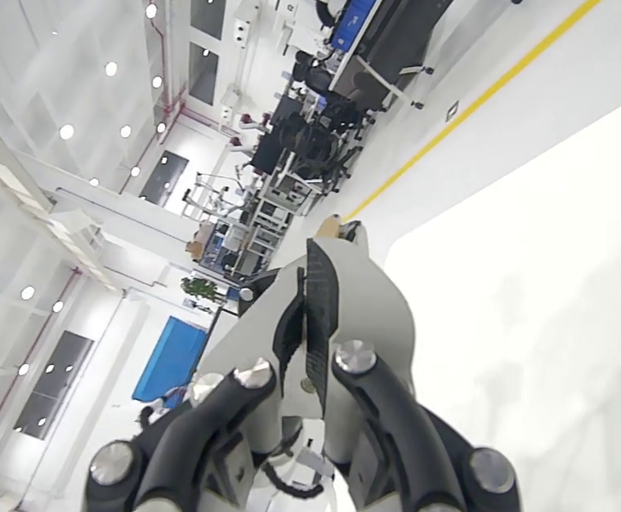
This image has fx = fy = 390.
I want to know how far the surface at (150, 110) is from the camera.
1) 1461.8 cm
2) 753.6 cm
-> 2
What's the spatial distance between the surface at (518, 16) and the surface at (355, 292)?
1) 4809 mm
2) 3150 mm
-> 2
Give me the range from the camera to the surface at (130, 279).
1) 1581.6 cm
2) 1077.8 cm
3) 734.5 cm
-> 3
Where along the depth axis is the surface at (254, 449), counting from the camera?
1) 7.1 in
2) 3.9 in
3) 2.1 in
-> 2
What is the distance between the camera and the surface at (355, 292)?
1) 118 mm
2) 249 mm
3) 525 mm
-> 1
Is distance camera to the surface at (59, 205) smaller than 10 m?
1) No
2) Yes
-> 2
